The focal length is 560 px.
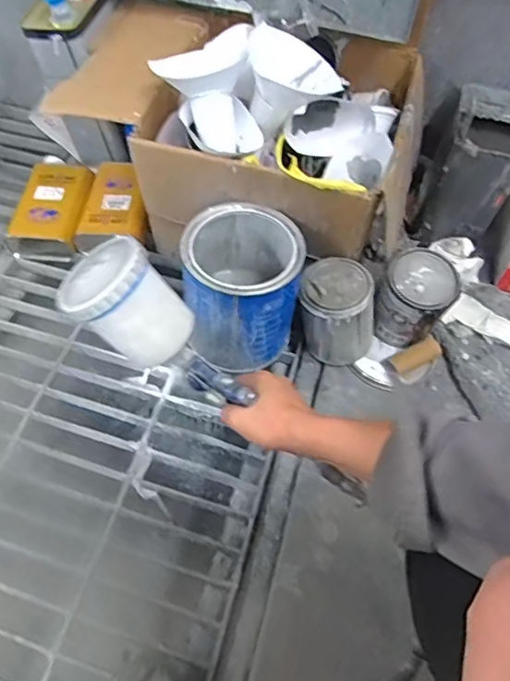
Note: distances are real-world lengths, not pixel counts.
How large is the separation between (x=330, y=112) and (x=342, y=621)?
2.216 feet

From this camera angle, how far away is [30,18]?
2.787 ft

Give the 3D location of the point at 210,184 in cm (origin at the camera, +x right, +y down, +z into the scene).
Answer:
(-6.5, -22.6, 78.5)

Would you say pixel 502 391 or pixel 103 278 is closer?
pixel 103 278

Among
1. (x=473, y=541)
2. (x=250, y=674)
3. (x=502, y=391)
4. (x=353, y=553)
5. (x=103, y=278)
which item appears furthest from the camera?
(x=502, y=391)

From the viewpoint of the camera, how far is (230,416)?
608mm

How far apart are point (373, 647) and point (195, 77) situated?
749 mm

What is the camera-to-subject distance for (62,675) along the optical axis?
0.669 m

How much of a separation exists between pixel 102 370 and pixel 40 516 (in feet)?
0.750

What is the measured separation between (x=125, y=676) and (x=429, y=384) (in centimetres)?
57.3

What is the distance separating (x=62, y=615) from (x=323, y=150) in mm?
705

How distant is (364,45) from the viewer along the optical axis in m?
0.868

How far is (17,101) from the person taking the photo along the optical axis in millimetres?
1239

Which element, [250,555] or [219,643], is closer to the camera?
[219,643]

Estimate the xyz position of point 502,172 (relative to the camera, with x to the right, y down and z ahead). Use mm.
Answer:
(371, -254, 828)

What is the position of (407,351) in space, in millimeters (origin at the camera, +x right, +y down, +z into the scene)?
(245, 15, 910)

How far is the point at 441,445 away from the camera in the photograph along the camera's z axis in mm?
446

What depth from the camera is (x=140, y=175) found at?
813 millimetres

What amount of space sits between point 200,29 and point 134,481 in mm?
731

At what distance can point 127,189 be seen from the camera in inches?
38.33

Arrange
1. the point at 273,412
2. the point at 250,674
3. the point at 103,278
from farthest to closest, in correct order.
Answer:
the point at 250,674 → the point at 273,412 → the point at 103,278

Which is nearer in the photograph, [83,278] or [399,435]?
[399,435]

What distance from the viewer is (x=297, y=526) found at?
0.774 meters
